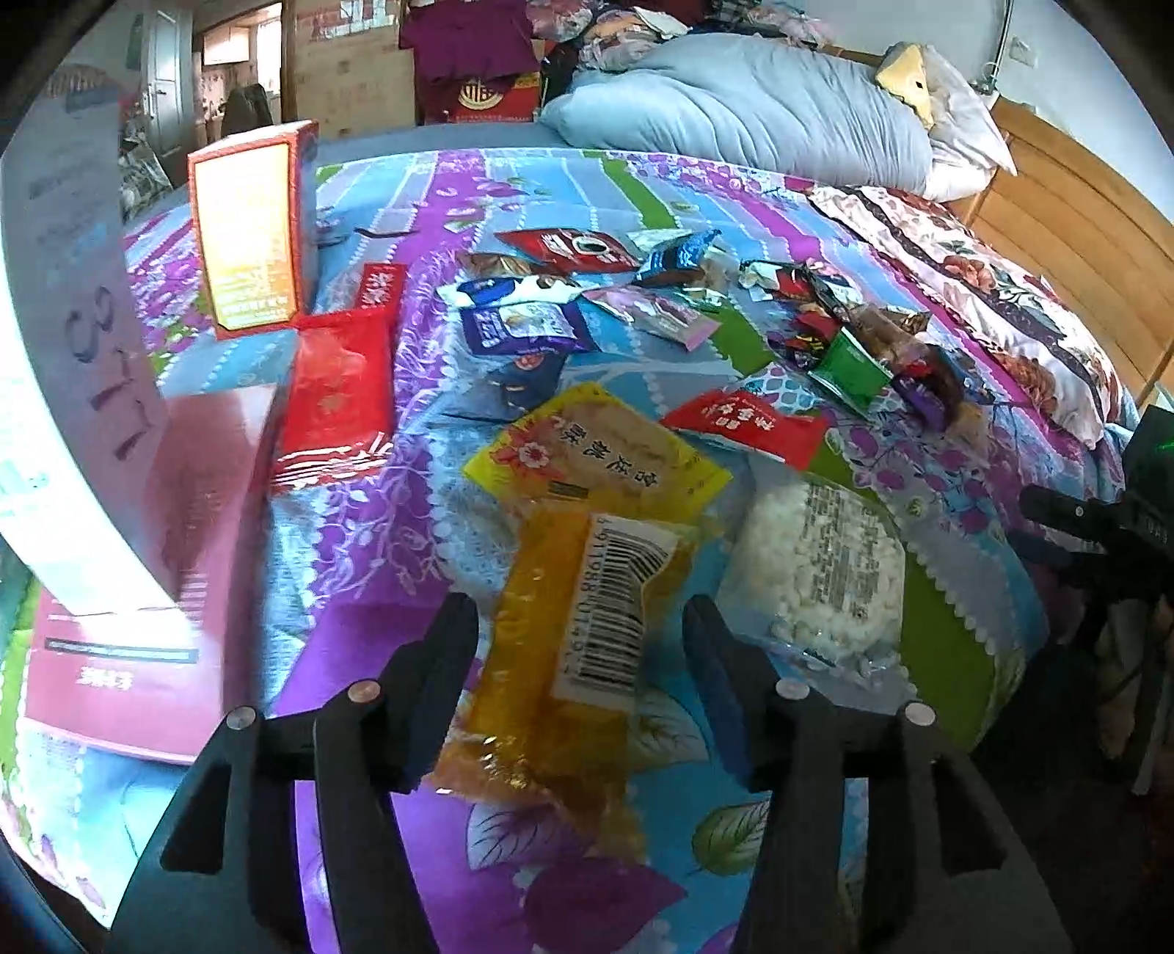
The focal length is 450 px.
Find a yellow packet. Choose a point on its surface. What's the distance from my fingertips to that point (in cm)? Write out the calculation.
Where the fingertips would meet: at (584, 606), depth ≈ 13.1 cm
Yellow packet: at (585, 445), depth ≈ 18.0 cm
Ahead = object depth − fingertip depth = 18.0 − 13.1 = 4.9 cm
Right of the fingertips ≈ 0.0 cm
Down from the fingertips ≈ -5.2 cm
Total distance = √(ahead² + right² + down²) = √(4.9² + 0.0² + (-5.2)²) = 7.1 cm
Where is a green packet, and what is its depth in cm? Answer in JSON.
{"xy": [850, 372], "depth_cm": 25.7}
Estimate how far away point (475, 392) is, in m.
0.191
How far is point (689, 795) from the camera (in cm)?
11.9
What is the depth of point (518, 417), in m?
0.191
